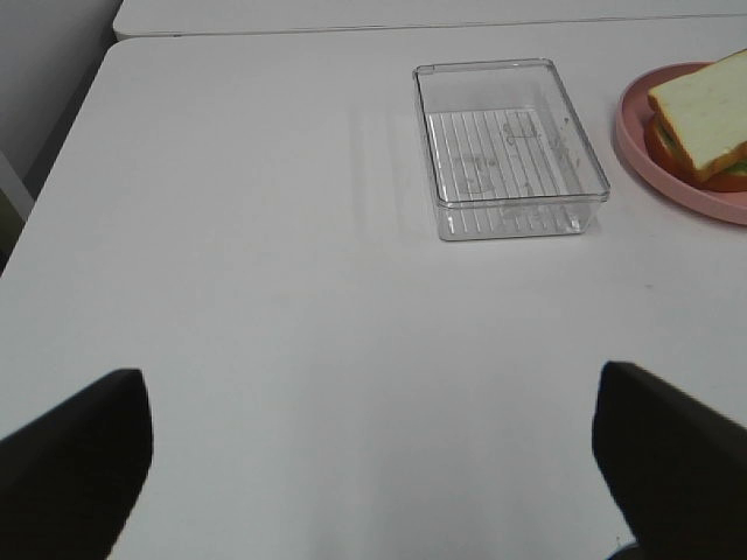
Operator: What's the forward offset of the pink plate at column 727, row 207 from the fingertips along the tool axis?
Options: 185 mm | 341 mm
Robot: 341 mm
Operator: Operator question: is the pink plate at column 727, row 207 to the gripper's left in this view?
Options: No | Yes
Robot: No
